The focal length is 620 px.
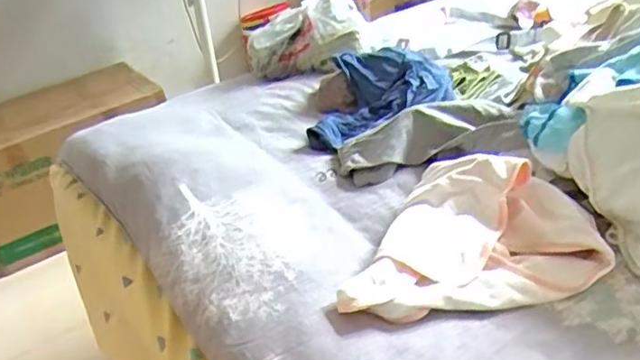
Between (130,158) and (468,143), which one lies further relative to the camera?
(130,158)

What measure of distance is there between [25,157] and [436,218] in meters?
1.399

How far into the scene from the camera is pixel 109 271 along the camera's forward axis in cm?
90.3

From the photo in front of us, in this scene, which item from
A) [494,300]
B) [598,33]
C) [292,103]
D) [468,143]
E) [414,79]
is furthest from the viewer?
[292,103]

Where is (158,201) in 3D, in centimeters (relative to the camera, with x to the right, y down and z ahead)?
(-21.2, 2.8, 81.8)

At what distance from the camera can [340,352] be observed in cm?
54.7

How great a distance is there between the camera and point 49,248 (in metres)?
1.820

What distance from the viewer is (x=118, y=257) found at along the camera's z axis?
2.924 ft

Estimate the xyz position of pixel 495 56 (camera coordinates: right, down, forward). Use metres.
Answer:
(0.334, -0.236, 1.196)

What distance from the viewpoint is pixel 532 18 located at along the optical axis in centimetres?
134.7

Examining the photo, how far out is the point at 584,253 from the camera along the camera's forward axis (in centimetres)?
64.2

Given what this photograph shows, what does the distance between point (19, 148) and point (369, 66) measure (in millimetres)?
1102

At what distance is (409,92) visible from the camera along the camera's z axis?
0.989m

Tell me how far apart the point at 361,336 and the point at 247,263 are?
0.170m

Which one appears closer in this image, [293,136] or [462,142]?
[462,142]

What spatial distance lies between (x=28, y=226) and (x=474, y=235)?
5.038 feet

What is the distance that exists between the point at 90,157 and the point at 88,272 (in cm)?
19.9

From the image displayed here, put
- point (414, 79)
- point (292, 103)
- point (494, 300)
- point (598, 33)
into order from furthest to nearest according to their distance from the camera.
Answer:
point (292, 103) → point (414, 79) → point (598, 33) → point (494, 300)

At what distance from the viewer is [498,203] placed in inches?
26.57

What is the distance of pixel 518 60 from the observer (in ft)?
3.906

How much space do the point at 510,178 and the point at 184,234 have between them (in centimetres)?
38.0

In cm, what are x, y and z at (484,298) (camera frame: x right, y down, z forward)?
(15.8, 11.4, 60.2)

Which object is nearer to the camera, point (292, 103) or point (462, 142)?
point (462, 142)
